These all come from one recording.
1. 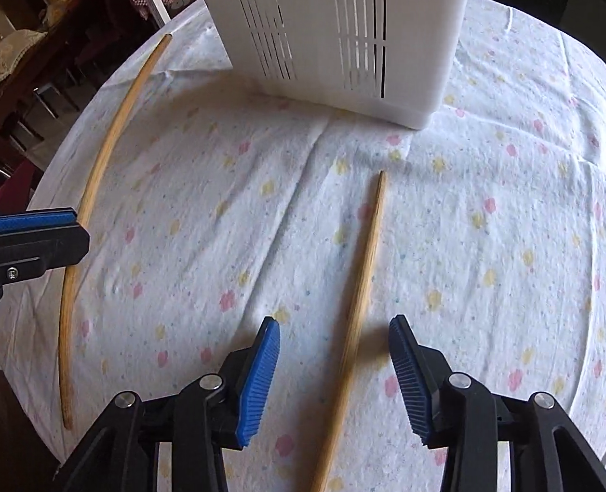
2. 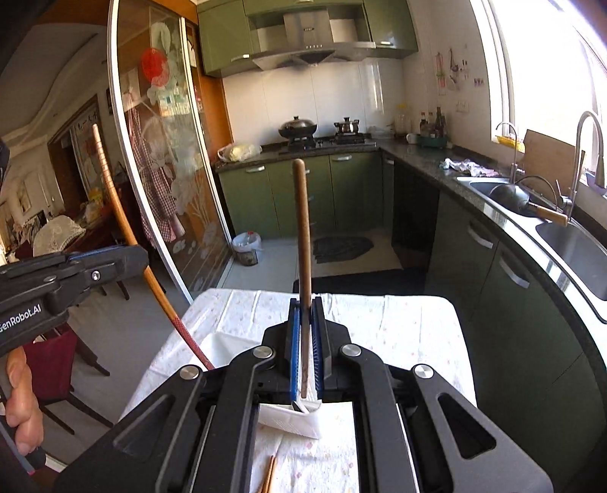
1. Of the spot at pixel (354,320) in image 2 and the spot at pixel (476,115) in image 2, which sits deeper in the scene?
spot at pixel (476,115) in image 2
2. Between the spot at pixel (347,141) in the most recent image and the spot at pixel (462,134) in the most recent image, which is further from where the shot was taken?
spot at pixel (347,141) in the most recent image
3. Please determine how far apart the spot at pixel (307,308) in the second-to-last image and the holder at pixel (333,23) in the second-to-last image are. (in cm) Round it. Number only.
13
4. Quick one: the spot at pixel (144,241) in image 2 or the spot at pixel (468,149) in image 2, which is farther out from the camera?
spot at pixel (144,241) in image 2
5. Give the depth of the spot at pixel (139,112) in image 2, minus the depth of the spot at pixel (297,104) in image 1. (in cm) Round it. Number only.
63
